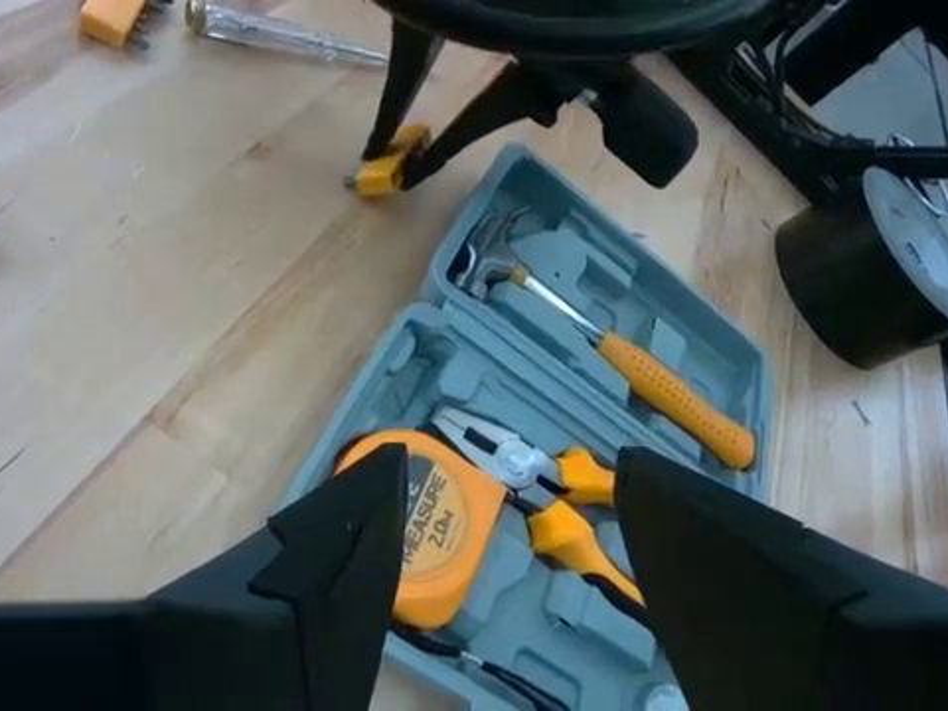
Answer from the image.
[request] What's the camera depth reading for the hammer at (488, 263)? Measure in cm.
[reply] 29.2 centimetres
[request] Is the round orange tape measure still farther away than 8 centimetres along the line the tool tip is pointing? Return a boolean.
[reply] true
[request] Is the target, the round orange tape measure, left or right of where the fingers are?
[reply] left
